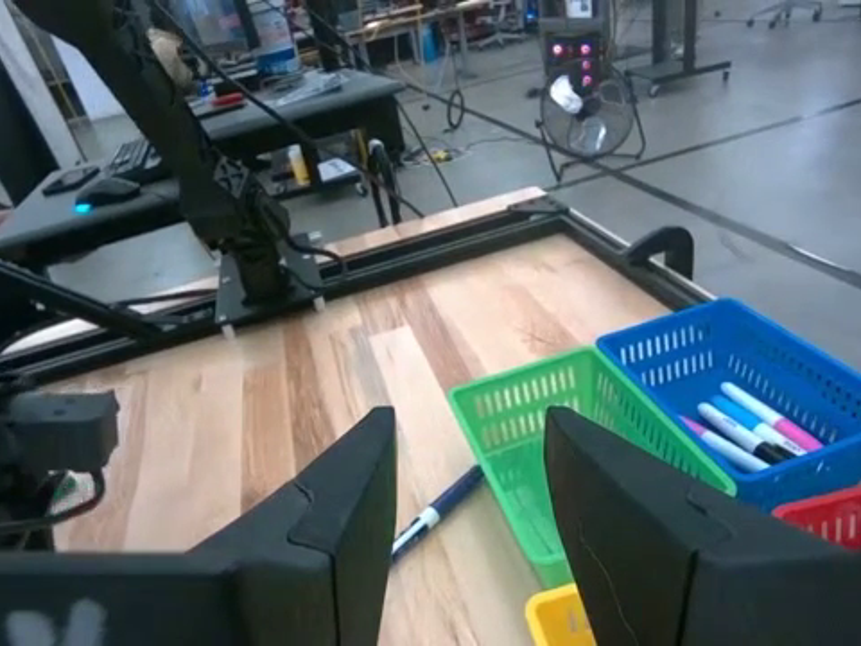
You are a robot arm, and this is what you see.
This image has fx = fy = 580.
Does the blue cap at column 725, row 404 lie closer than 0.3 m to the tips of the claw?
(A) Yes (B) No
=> B
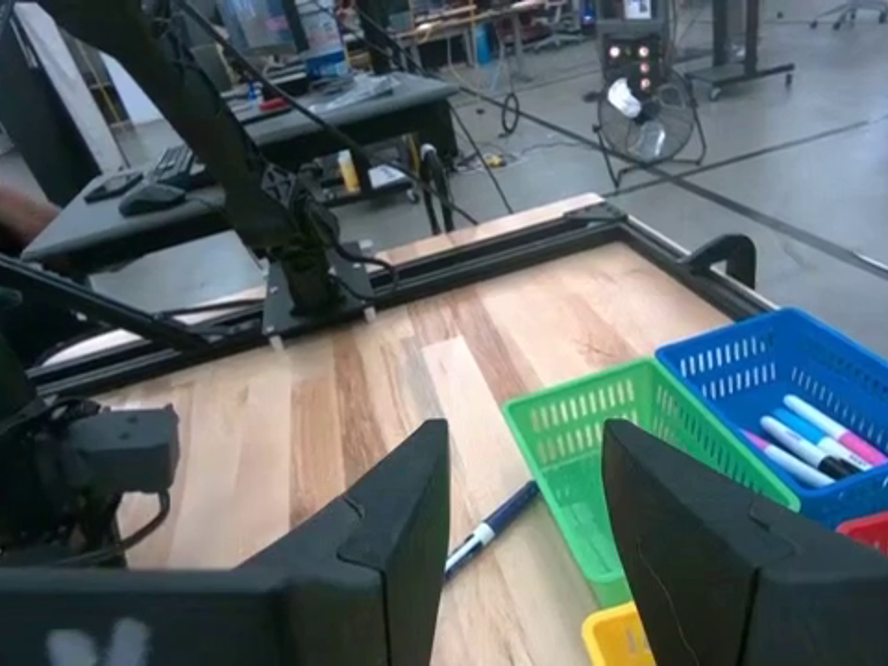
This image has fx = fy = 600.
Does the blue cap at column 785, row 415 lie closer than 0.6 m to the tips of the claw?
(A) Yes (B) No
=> A
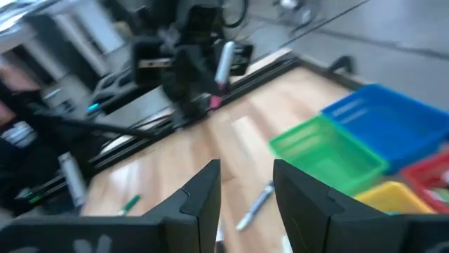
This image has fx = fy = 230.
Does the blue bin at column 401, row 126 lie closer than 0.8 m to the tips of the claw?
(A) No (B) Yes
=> B
